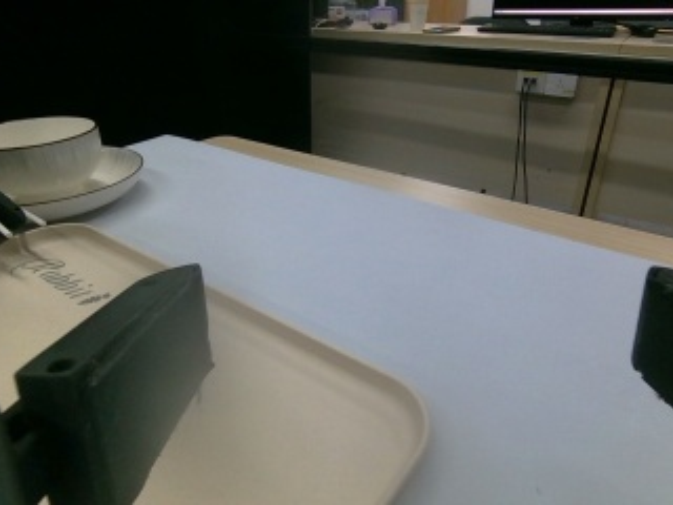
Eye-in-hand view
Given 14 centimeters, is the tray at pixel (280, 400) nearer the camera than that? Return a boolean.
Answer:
False
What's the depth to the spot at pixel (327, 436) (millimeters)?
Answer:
221
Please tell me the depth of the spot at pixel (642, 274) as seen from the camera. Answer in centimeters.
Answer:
32.9
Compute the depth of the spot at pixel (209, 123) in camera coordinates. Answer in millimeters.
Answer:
1264
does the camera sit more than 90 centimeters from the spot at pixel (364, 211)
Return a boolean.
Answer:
False
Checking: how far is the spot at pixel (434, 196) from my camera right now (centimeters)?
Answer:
52.6
